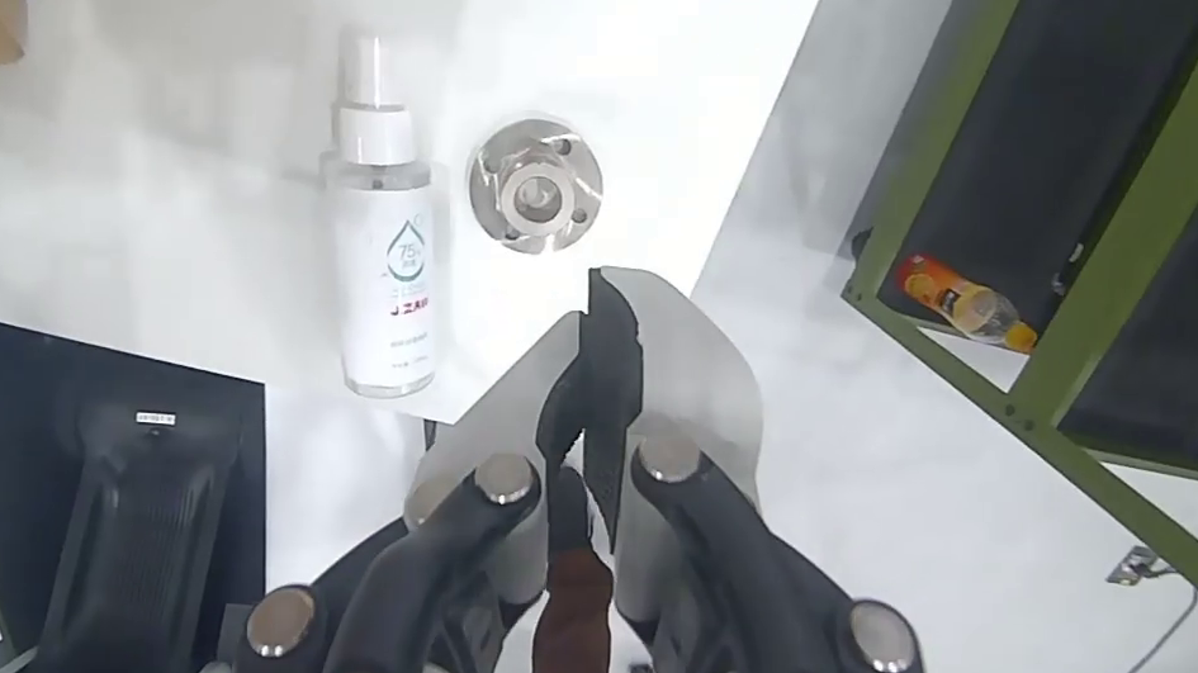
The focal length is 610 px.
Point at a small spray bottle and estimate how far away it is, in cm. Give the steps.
Position in the image: (378, 184)
Edges: (361, 38), (400, 394)
Size in the image = √((400 − 361)² + (394 − 38)²) = 358 px
Real size ≈ 14.3 cm
Depth = focal length × real size / size in the image = 610 × 14.3 / 358 = 24.4 cm
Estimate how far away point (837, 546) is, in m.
1.265
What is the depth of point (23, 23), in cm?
21.4
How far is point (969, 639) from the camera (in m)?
1.470
